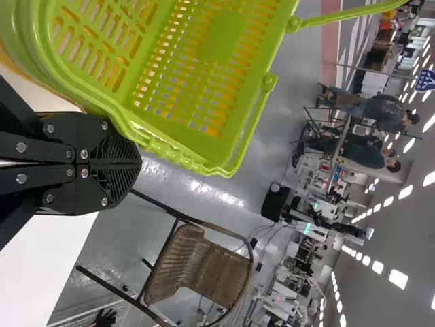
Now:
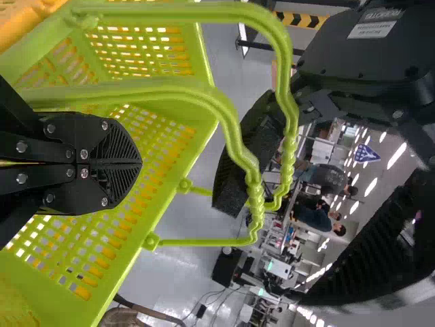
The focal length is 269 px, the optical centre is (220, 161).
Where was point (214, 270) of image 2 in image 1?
[263, 206]
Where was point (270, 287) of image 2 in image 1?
[319, 221]
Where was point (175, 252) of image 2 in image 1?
[227, 187]
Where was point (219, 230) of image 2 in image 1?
[267, 168]
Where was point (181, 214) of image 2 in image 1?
hidden
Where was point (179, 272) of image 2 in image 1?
[232, 207]
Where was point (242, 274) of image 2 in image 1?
[290, 211]
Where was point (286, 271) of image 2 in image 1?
[332, 211]
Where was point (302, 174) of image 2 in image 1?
[352, 108]
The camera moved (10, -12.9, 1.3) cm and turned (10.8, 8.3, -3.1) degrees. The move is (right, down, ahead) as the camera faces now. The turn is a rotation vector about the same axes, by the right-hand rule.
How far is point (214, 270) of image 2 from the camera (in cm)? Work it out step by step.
Same point in image 1: (263, 206)
Lens distortion: small
With the camera's turn undone = (263, 206) rotated by (-10.8, -8.3, 3.1) degrees = (221, 261)
Shift in y = 261 − 270 = -9 px, too small to triangulate
Depth by eye ≈ 411.3 cm
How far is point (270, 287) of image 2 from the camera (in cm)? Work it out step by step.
Same point in image 1: (319, 221)
Lens distortion: small
With the camera's turn undone = (319, 221) rotated by (-10.8, -8.3, 3.1) degrees = (277, 278)
Shift in y = 278 − 287 = -9 px, too small to triangulate
Depth by eye ≈ 399.0 cm
